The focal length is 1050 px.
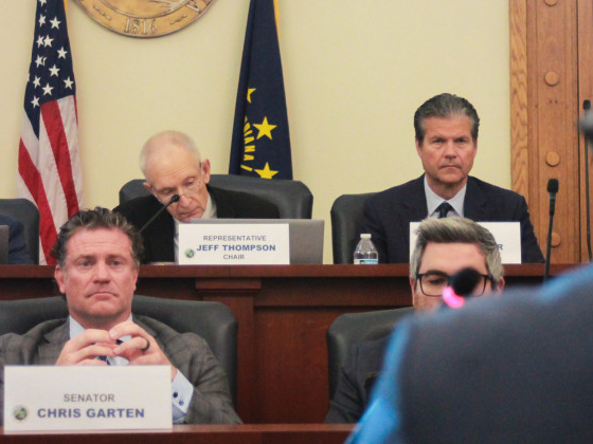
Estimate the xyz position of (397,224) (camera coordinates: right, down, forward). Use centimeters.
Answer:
(42, 1, 434)

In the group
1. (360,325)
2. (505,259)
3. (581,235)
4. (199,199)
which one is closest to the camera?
(360,325)

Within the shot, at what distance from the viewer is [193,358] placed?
3.00m

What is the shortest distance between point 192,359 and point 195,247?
80cm

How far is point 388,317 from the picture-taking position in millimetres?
2992

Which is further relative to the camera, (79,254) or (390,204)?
(390,204)

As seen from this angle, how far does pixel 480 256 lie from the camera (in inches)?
116

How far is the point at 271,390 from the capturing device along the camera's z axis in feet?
11.1

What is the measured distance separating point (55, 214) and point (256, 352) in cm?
259

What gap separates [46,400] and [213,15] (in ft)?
13.2

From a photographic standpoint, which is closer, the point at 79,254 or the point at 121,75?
the point at 79,254

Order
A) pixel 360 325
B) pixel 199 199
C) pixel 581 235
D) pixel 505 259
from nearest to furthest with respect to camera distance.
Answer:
pixel 360 325
pixel 505 259
pixel 199 199
pixel 581 235

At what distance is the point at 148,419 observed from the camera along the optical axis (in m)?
2.10

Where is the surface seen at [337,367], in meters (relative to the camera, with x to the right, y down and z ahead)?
(0.11, 0.41, 2.93)

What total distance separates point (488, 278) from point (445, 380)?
2.14m

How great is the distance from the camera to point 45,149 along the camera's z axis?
5.69 m

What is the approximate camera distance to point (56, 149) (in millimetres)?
5712

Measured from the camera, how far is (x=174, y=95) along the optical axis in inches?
230

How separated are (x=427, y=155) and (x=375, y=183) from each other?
4.61 ft

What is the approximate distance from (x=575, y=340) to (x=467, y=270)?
0.55 metres

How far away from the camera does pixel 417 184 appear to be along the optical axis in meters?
4.52

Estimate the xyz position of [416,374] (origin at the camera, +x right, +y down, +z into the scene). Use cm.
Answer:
(7, 9, 59)

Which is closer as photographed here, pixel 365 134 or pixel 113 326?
pixel 113 326
